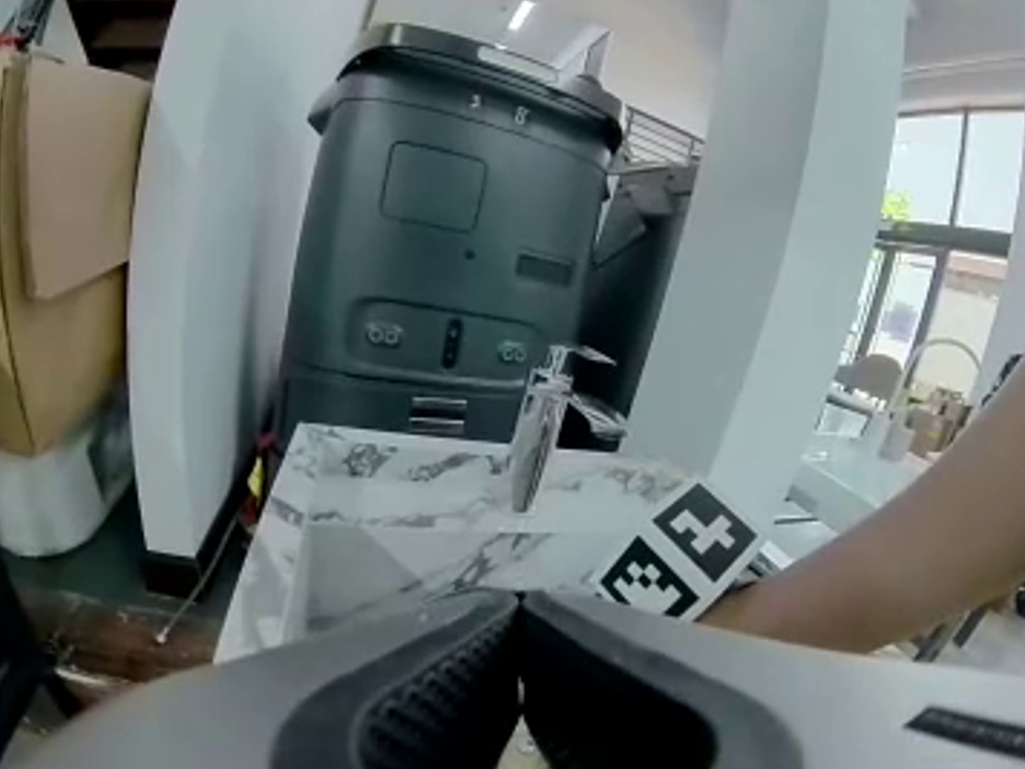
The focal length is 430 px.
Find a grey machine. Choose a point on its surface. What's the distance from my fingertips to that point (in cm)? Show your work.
Where the fingertips would meet: at (544, 580), depth ≈ 11.0 cm
Grey machine: at (459, 257), depth ≈ 69.9 cm
Ahead = object depth - fingertip depth = 69.9 - 11.0 = 58.9 cm
Right of the fingertips ≈ -9.9 cm
Down from the fingertips ≈ -25.5 cm
Straight-line distance = sqrt(ahead^2 + right^2 + down^2) = sqrt(58.9^2 + (-9.9)^2 + (-25.5)^2) = 64.9 cm
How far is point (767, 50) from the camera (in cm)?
52.7
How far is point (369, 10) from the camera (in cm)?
133.1
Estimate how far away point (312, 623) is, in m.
0.362
